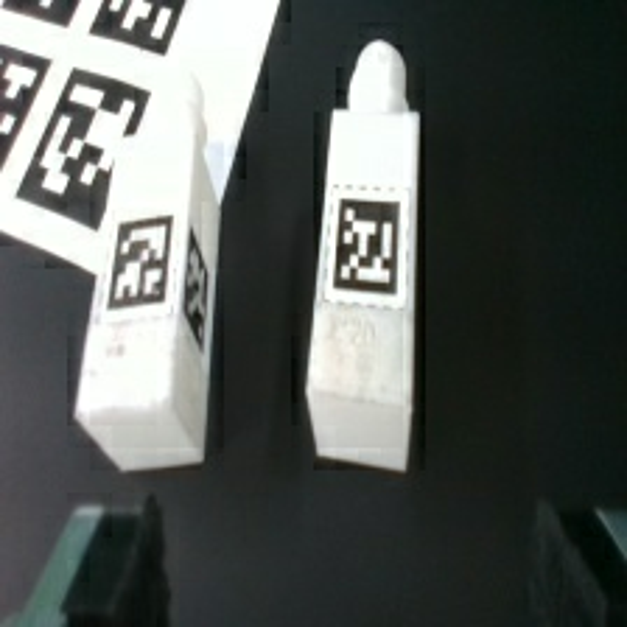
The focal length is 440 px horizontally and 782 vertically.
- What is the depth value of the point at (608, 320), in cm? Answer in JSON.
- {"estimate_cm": 15.7}
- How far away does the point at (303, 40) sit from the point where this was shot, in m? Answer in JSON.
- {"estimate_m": 0.215}
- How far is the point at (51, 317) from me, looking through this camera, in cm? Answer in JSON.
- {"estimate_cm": 18.4}
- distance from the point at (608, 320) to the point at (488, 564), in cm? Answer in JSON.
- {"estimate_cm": 6.8}
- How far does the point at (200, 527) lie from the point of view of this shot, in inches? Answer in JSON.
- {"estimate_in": 6.0}
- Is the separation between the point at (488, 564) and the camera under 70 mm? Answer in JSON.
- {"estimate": false}
